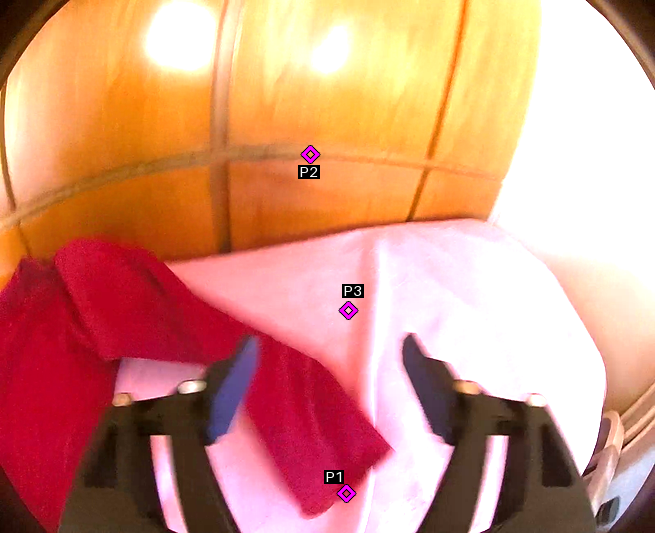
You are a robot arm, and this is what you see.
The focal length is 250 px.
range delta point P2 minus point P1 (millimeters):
205
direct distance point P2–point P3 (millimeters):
230
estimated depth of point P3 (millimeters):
298
